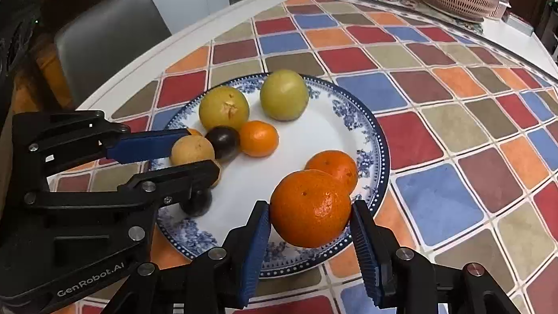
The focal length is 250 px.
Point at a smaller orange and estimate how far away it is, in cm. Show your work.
Position in the image: (258, 137)
Edge pixels: (258, 120), (258, 157)
Span in the image = 157 − 120 = 37 px
True span ≈ 3.0 cm
Distance = focal length × true span ÷ span in the image = 250 × 3.0 ÷ 37 = 20.3 cm
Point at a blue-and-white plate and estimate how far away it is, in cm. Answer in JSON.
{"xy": [334, 120], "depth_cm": 23.8}
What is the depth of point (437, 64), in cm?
33.1
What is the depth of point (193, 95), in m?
0.278
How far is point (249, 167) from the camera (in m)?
0.206
